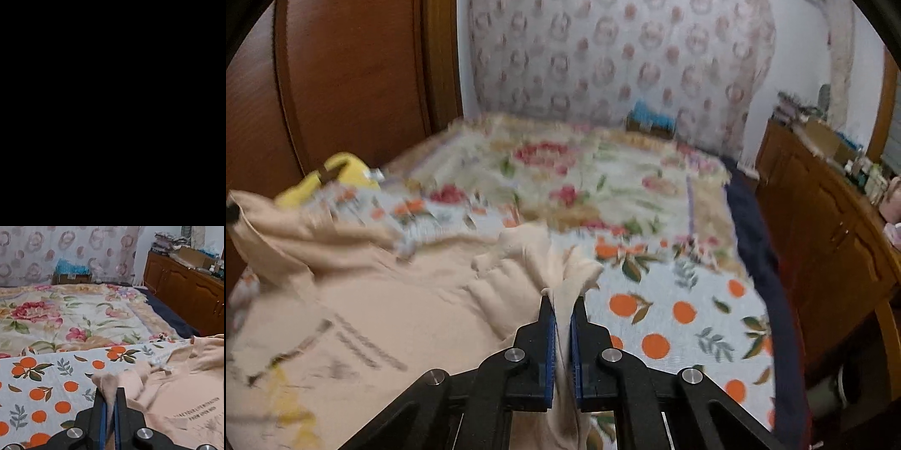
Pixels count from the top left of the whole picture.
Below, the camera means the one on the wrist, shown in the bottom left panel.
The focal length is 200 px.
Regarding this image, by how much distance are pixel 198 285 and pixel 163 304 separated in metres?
0.540

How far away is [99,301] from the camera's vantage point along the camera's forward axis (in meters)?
1.189

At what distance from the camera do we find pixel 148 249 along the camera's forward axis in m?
2.157

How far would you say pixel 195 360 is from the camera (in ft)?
1.192

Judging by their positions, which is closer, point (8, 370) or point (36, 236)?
point (8, 370)

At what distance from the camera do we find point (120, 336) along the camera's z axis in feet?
2.885

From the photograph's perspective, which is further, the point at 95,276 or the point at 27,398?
the point at 95,276

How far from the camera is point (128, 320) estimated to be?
3.457 feet

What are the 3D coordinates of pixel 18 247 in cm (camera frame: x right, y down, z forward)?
(-85.4, -84.1, 159.7)

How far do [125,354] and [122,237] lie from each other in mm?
1912

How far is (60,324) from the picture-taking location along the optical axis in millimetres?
877

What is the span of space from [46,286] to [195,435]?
1.252 m

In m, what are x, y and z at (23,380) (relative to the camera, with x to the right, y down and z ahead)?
(-0.126, 0.060, 0.265)

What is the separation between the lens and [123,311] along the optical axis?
3.727ft

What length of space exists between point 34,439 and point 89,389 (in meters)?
0.106

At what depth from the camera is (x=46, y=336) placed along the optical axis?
30.35 inches

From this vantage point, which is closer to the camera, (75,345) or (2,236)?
(75,345)
